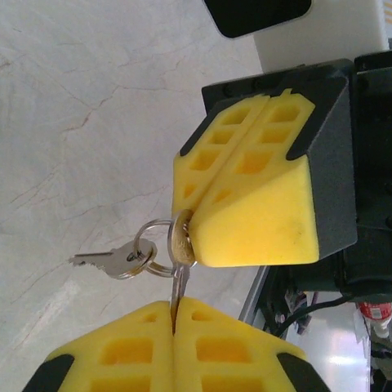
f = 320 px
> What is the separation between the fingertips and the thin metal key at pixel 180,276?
0.013 meters
